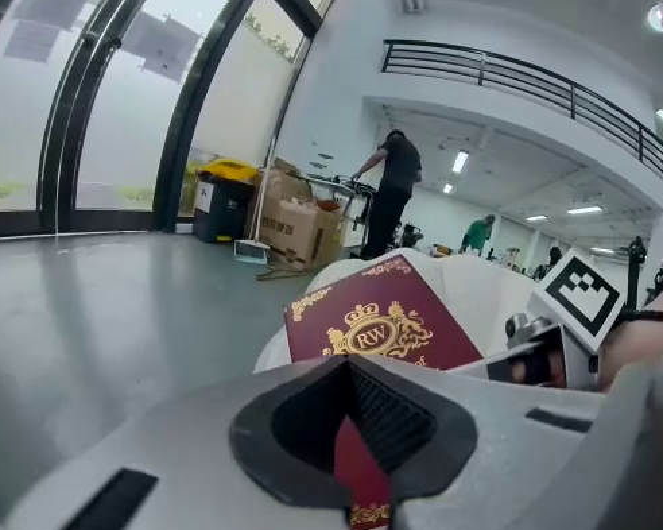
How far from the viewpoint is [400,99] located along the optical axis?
2.352 m

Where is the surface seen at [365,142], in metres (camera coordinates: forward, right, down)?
(3.288, 0.609, -2.220)

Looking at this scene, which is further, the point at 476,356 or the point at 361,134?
the point at 361,134

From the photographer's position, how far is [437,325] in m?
0.161

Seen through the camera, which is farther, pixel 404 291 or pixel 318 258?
pixel 318 258

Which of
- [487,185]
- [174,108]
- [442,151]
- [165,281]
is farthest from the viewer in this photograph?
[487,185]

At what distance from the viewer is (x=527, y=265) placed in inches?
213.02

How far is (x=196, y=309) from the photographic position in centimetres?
74.9

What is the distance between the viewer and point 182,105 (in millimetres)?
1073

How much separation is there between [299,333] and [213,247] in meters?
1.539

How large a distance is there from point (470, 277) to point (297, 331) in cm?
58.4

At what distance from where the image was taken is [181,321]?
652 mm

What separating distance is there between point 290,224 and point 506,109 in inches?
124.30

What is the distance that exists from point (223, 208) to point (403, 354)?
1.674m

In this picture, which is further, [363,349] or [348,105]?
[348,105]

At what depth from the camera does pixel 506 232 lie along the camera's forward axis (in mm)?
5610

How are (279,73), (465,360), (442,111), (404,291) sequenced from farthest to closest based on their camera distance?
(442,111) > (279,73) > (404,291) > (465,360)

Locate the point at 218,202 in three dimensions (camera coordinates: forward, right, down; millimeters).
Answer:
(1415, -865, -467)

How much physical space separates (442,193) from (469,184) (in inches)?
42.31

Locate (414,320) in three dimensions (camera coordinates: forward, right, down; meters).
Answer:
(0.171, 0.073, 0.050)

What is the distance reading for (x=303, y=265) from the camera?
1.520 meters

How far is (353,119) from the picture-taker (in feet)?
8.594

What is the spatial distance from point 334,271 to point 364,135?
3.539 metres
